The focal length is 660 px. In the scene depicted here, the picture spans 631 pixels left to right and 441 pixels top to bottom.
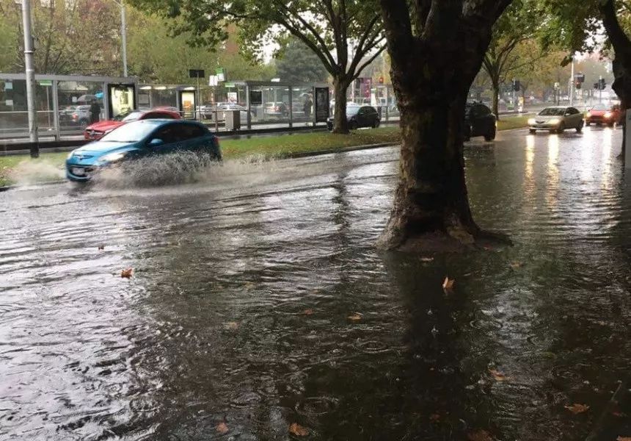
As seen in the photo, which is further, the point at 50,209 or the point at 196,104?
the point at 196,104

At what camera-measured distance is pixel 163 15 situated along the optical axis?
25.6m

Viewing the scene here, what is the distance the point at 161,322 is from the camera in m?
5.67

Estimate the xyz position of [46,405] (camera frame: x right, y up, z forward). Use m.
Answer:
(-1.67, -1.15, 4.10)

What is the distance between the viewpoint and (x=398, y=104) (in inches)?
314

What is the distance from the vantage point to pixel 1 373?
461 centimetres

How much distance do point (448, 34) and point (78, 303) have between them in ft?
16.1

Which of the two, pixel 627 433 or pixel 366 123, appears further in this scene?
pixel 366 123

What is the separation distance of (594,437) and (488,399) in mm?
679

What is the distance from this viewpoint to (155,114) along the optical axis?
25.7m

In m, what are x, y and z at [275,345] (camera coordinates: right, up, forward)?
(-0.31, -0.96, 5.11)

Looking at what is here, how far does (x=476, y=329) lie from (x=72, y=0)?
48.2 meters

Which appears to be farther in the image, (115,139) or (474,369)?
(115,139)

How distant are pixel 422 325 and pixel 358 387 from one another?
4.48ft

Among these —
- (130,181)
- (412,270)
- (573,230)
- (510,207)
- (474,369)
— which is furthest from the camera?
(130,181)

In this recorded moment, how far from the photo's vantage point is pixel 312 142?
25797 mm

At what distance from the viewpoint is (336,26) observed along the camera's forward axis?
1110 inches

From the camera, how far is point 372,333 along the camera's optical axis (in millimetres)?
5324

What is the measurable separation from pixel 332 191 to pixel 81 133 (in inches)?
783

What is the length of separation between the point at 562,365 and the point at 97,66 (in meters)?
56.3

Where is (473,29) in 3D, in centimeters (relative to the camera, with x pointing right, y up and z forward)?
(184, 221, 767)

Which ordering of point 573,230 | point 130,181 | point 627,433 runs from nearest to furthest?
point 627,433
point 573,230
point 130,181

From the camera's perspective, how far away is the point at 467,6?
7688 millimetres
